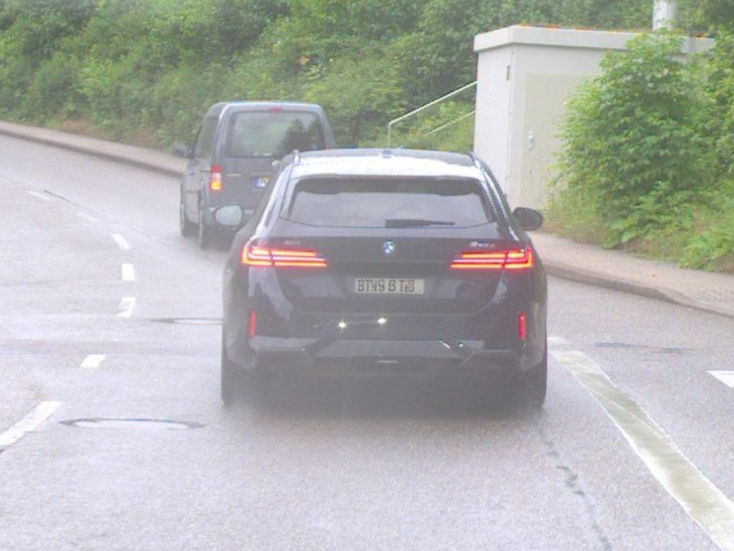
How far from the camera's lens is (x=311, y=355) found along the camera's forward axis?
17789 mm

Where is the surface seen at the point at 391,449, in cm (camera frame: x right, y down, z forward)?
(13, 90, 1711)

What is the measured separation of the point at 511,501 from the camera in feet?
47.3

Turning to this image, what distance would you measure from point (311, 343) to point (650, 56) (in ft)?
102

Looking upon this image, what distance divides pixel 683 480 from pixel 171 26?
60821mm

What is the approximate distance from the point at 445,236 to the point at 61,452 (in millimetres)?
2588

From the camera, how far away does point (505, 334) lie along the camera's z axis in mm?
17857

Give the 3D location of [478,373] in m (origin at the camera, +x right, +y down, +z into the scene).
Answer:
(0.61, 0.53, 17.84)

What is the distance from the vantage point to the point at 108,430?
58.9 feet

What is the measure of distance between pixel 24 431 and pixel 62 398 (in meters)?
2.16

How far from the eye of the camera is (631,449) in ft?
56.7

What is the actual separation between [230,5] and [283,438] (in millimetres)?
48297

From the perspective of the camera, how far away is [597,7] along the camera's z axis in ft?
183

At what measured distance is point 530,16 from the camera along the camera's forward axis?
2187 inches

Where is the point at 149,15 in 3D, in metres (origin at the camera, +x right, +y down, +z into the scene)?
(-5.13, -6.07, 77.21)

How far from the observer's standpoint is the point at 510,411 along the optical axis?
706 inches

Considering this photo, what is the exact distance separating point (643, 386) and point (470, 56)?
34504 millimetres

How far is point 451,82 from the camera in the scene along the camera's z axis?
56.8 m
